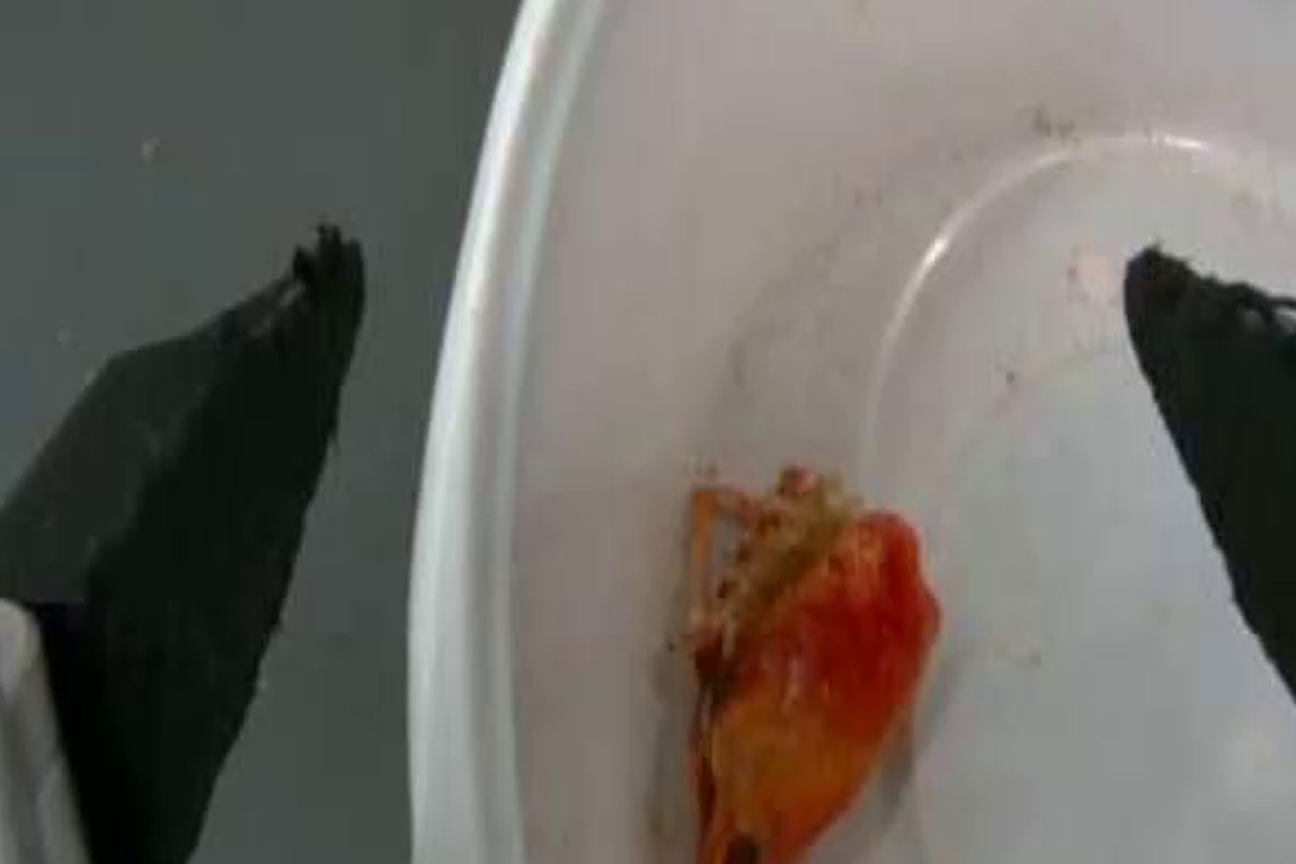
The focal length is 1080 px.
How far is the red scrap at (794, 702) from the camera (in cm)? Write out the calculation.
True size ≈ 3.2 cm
Edge pixels: (692, 706), (913, 699)
Size in the image = √((913 − 692)² + (706 − 699)²) = 221 px
Distance from the camera = focal length × true size ÷ size in the image = 1080 × 3.2 ÷ 221 = 15.6 cm
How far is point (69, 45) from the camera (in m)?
0.216
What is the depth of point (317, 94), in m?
0.215
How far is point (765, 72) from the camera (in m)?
0.160
